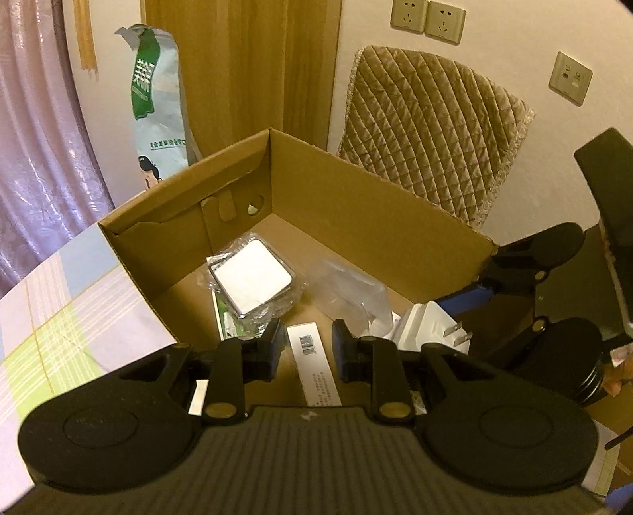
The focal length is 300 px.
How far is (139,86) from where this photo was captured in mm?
237

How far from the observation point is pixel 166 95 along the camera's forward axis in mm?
212

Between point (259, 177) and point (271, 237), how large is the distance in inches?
3.14

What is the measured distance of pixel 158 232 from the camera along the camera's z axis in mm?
257

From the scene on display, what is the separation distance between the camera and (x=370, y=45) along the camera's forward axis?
1.830ft

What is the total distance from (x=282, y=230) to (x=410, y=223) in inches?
7.04

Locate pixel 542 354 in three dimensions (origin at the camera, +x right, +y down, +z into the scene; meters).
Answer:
(0.111, 0.048, 0.108)

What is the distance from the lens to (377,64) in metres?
0.55

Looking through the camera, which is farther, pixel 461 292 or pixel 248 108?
pixel 248 108

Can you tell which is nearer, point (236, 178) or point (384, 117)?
point (236, 178)

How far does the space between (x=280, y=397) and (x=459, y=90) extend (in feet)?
2.02

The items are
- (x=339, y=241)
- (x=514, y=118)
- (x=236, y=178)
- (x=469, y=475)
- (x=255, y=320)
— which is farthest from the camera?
(x=514, y=118)

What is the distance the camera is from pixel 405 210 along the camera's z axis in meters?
0.26

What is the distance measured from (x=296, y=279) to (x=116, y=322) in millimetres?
216

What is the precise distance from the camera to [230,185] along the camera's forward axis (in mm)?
305

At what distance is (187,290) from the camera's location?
0.31 metres

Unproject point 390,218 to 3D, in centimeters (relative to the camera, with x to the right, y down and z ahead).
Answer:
(7.1, -3.7, 27.7)
